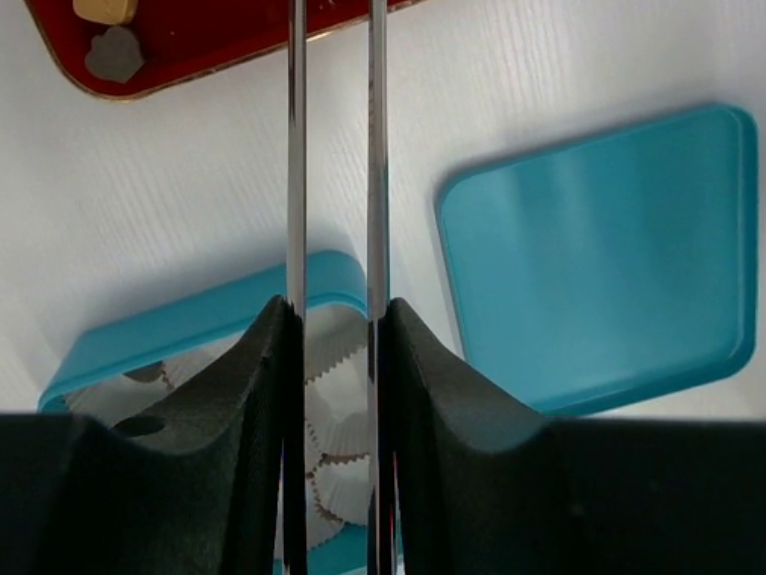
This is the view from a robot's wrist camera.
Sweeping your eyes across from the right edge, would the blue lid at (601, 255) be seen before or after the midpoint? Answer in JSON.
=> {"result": "before"}
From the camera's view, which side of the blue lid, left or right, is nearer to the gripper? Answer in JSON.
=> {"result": "left"}
